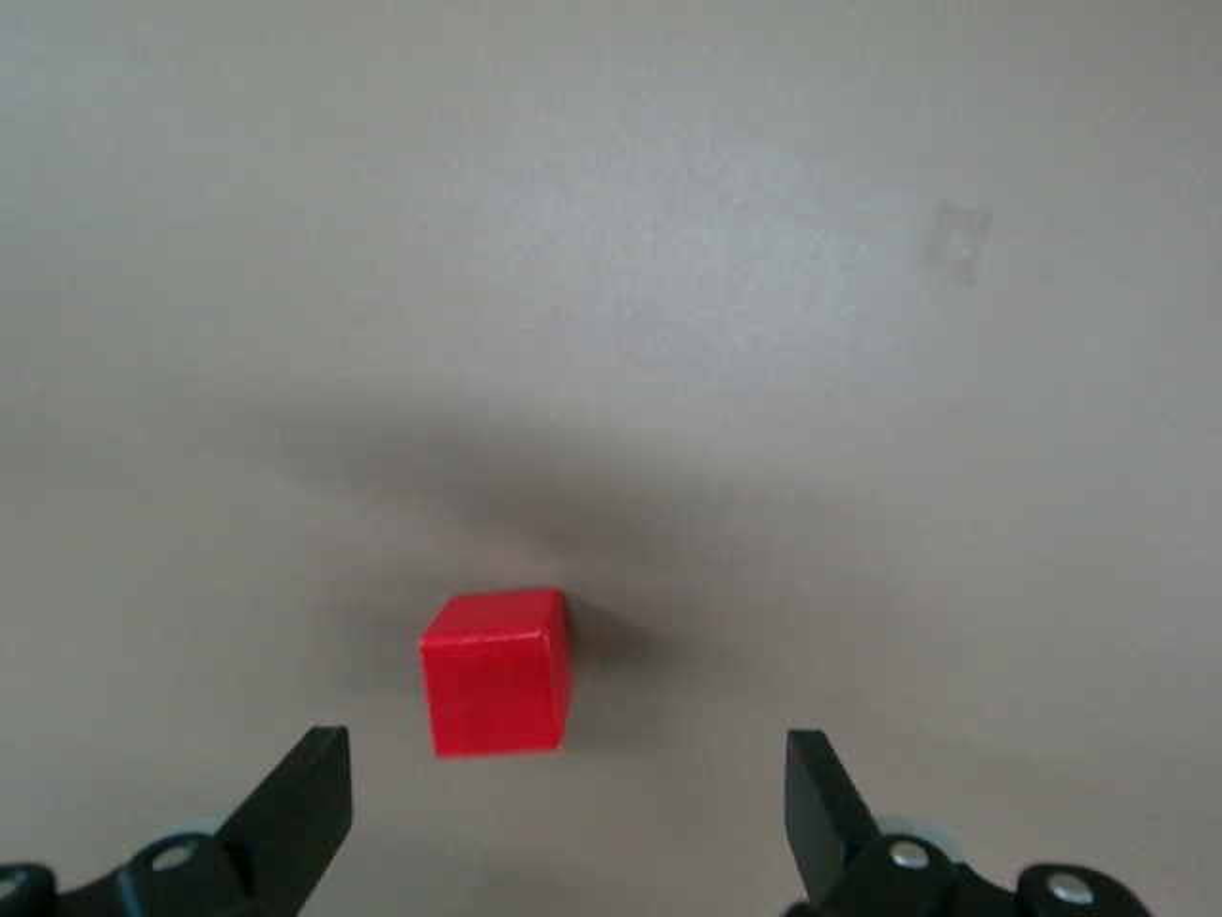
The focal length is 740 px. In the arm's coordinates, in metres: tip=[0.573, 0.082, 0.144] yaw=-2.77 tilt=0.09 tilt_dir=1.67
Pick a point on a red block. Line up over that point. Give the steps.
Red block: pixel (493, 673)
Spot straight below the gripper: (601, 549)
Error right in the image ≈ -0.039 m
Error up in the image ≈ -0.032 m
Image right, in the arm's axes = (cos(yaw), sin(yaw)) = (cos(-2.77), sin(-2.77)) = (-0.932, -0.363)
Image up, in the arm's axes = (-sin(yaw), cos(yaw)) = (0.363, -0.932)
Move = error right × image right + error up × image up = -0.039 × (-0.932, -0.363) + (-0.032) × (0.363, -0.932) = (0.025, 0.044) m
Target = tip + move = (0.573, 0.082) + (0.025, 0.044) = (0.598, 0.126) m
Length of the move = √(0.025² + 0.044²) = 0.051 m
Lined up to begin with (within 0.02 m)? 0.051 ≥ 0.02, so no
